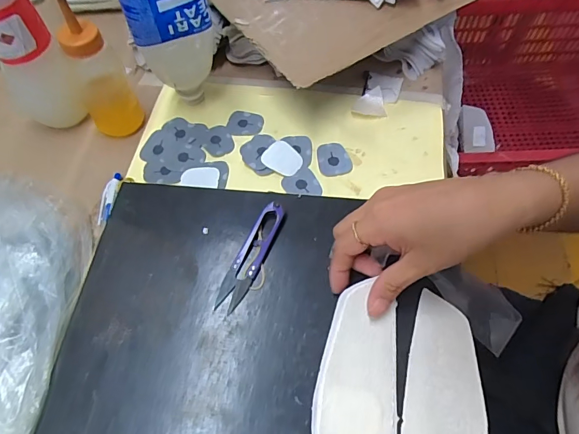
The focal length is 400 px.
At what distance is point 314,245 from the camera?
1.134ft

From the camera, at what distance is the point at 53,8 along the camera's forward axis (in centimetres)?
56.1

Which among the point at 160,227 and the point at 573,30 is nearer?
the point at 160,227

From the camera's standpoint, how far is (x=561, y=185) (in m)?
0.273

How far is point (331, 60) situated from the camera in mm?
397

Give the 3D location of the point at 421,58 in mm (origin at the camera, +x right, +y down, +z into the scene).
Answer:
(150, -181, 461)

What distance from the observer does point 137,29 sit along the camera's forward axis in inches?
13.76

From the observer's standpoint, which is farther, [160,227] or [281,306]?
[160,227]

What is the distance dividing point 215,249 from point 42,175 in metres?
0.201

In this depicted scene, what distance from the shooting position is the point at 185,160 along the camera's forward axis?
0.413 metres

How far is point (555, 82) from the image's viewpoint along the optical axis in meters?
0.979

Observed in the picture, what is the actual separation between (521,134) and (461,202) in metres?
0.772

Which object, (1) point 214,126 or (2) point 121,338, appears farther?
(1) point 214,126

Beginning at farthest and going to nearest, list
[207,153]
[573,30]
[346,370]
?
[573,30]
[207,153]
[346,370]

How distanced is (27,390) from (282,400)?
0.604 feet

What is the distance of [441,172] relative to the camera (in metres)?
0.400

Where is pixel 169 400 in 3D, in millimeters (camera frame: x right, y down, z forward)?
(-86, 131, 288)

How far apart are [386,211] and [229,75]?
291 mm

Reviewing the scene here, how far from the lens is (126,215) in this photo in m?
0.358

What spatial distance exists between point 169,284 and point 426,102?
33.0cm

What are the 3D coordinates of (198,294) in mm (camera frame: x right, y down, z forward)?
(-73, 63, 324)

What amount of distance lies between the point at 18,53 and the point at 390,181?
1.185 feet

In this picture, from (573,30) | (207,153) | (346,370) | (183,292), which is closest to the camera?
(346,370)
